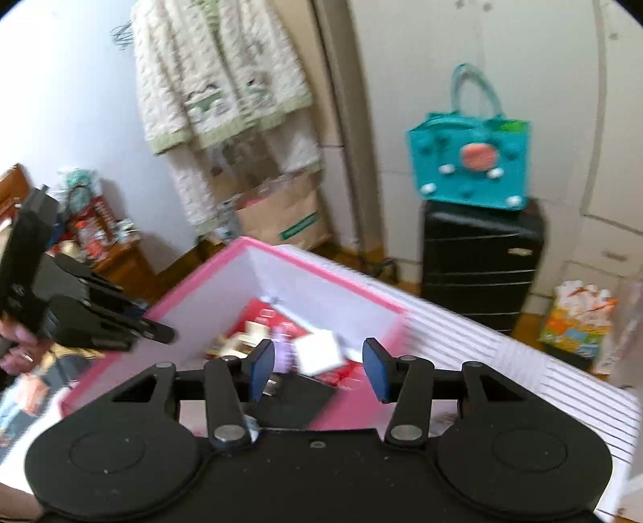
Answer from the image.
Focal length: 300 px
Is the spot at <250, 228> farther from the camera than the spot at <416, 350>, or is it the other way around?
=> the spot at <250, 228>
Is the spot at <150, 167> farther from the camera than the spot at <256, 292>, or is it the other way around?
=> the spot at <150, 167>
Is the spot at <184, 138> farther from the camera than the spot at <423, 388>, or is it the other way around?
=> the spot at <184, 138>
How far does the spot at <381, 269> lie from the point of view of this shot?
=> 1.220 m
How far is the spot at <250, 228> located from the spot at <416, 350>?
=> 0.941 m
Please estimate how far the spot at <423, 388> lies from the spot at <150, 167>.
=> 1.578 m
need distance the spot at <256, 292> to the spot at <381, 269>
=> 0.913 m
